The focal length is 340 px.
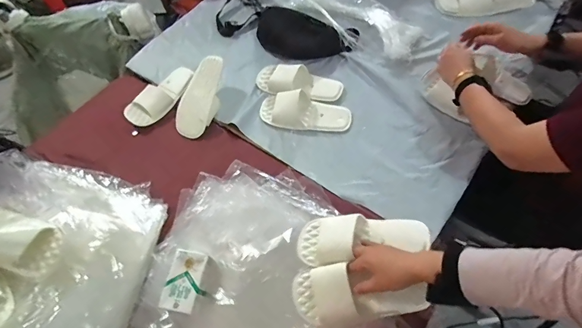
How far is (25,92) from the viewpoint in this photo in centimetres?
118.4

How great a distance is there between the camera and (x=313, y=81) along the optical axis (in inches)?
34.90

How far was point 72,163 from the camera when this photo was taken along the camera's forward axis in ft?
2.66

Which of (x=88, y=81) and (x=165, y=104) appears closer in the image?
(x=165, y=104)

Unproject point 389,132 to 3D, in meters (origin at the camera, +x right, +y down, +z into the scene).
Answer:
(0.235, -0.075, 0.811)

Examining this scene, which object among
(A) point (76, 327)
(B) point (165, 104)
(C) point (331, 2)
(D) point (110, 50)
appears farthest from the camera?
(D) point (110, 50)

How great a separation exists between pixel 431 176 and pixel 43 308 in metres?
0.80

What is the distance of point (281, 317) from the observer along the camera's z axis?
0.61 meters

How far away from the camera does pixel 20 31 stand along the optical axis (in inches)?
43.22

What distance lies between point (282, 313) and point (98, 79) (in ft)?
3.40

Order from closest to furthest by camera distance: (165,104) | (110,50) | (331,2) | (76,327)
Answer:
(76,327) < (165,104) < (331,2) < (110,50)

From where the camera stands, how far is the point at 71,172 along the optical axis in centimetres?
77.4

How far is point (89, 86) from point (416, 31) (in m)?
1.07

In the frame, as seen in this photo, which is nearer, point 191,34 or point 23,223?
point 23,223

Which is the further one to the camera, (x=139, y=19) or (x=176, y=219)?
(x=139, y=19)

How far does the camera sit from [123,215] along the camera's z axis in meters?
0.69

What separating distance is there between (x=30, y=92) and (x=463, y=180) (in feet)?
4.57

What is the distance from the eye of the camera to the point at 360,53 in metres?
0.92

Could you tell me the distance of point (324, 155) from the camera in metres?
0.79

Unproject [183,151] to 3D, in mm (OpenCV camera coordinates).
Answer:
(-263, -31, 828)

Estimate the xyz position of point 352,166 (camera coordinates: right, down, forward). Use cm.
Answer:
(14.0, 0.6, 77.4)

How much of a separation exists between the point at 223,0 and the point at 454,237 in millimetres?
964

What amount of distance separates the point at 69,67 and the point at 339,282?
115.5cm
